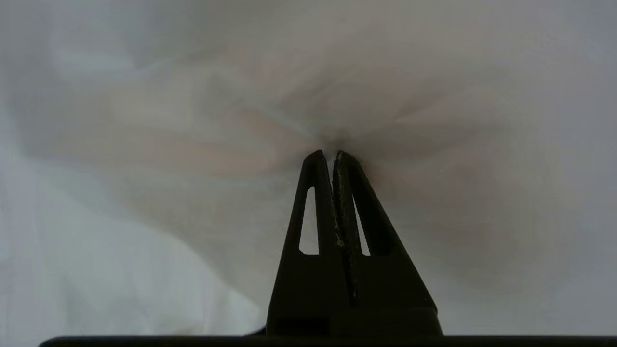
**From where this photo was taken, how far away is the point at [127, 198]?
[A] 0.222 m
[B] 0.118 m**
[A]

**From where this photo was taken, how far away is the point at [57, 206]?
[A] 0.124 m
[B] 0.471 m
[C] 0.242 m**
[C]

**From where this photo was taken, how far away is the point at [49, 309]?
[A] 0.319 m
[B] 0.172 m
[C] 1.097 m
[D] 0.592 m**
[A]

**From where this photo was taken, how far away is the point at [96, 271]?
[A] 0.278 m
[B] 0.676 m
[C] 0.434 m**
[A]

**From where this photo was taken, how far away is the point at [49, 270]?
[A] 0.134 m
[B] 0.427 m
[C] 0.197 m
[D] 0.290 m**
[D]

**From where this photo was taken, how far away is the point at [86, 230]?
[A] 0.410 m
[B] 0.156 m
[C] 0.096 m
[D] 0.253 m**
[D]

